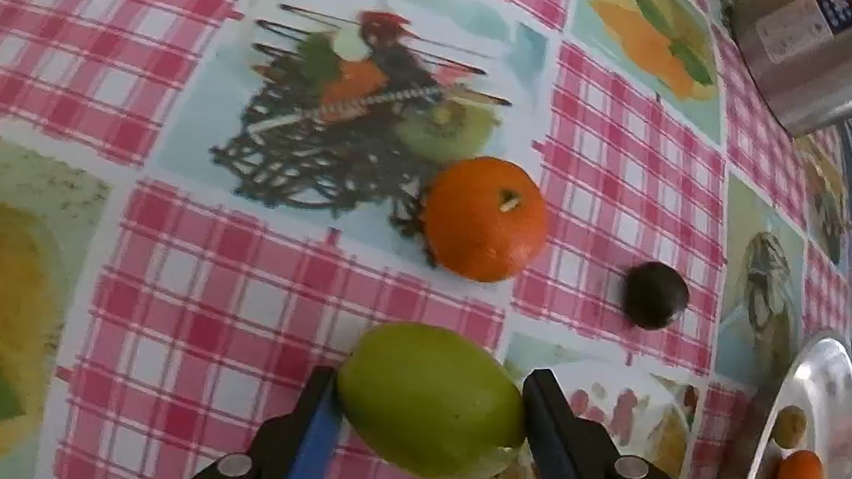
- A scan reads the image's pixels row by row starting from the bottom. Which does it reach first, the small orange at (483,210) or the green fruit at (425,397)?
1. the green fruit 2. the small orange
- 1
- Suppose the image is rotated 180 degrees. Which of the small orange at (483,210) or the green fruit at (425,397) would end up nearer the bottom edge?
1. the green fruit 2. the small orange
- 2
